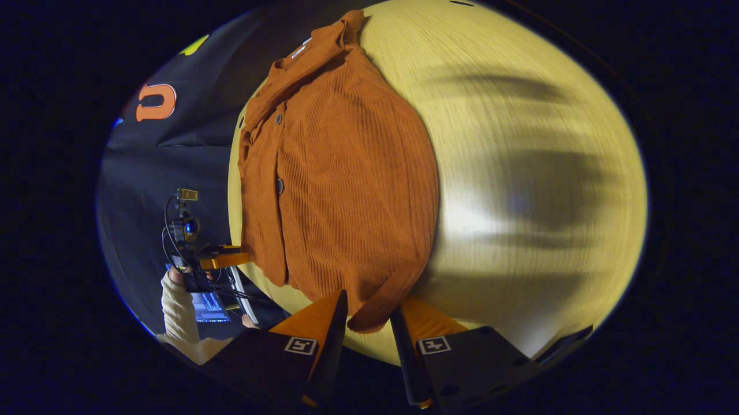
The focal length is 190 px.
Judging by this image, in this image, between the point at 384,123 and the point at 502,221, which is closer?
the point at 502,221

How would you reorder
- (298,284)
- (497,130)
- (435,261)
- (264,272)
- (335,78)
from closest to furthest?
(497,130) → (435,261) → (335,78) → (298,284) → (264,272)

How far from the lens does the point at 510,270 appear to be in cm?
9.0

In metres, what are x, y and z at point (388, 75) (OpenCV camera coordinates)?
(0.018, -0.152, 0.134)

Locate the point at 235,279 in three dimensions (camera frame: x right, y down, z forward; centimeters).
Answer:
(-63.8, 36.1, 65.2)

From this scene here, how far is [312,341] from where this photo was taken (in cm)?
6.0

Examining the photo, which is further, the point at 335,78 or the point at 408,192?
the point at 335,78

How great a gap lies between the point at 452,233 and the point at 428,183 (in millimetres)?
42

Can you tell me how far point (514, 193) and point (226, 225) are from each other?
4.701ft

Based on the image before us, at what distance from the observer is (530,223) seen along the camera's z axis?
0.08 metres

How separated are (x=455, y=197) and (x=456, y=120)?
0.06m

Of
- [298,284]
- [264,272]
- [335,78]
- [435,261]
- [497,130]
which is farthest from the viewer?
[264,272]

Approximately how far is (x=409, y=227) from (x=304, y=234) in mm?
122

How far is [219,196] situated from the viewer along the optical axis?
3.095ft

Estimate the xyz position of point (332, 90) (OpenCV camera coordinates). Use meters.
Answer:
(-0.043, -0.153, 0.161)

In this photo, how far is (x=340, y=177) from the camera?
0.16 metres

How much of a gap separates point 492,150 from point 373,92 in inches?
4.49

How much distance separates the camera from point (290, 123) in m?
0.21

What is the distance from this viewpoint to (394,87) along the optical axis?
0.13 metres

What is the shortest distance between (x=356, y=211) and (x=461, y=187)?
0.09 metres

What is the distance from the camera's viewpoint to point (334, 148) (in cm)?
16.7

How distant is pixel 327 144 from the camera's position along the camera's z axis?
6.78 inches

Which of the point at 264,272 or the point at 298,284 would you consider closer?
the point at 298,284
